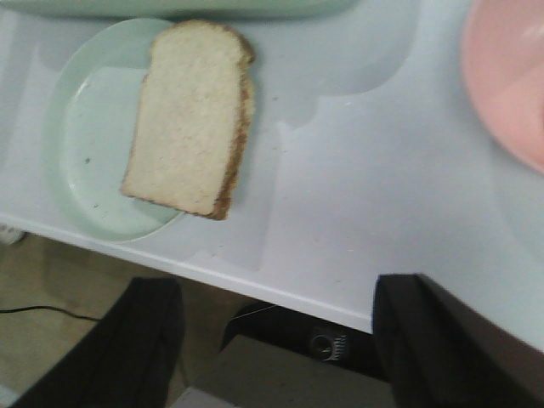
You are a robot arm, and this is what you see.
the spot at (256, 318) to the spot at (430, 382) straight line (centimeters):
88
camera range gap the spot at (324, 349) over the spot at (133, 229) (centimeters):
49
the spot at (489, 98) range from camera (centimeters):
22
the spot at (155, 368) observed depth (centimeters):
8
depth to the spot at (430, 382) (centimeters):
8
